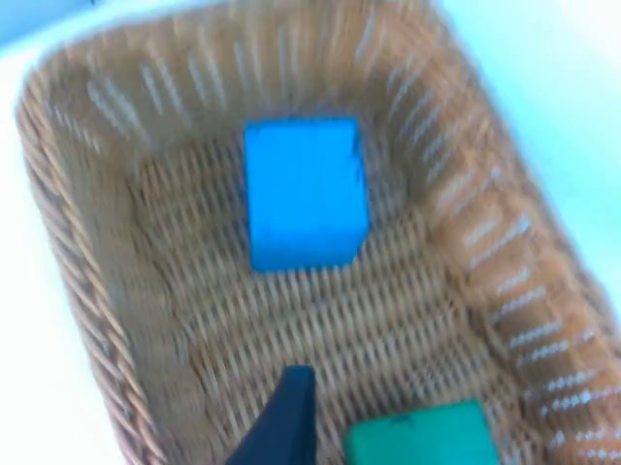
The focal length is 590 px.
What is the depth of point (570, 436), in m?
0.264
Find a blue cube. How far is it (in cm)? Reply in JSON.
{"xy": [306, 192], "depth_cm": 24.9}
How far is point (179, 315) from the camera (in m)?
0.278
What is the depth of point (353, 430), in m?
0.227
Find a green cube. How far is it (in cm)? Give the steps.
Position in the image: (417, 437)
Edge pixels: (348, 433), (489, 433)
Apparent span = 489 - 348 = 141 px
Real span ~ 5.3 cm
Distance = focal length * real span / apparent span = 590 * 5.3 / 141 = 22.2 cm
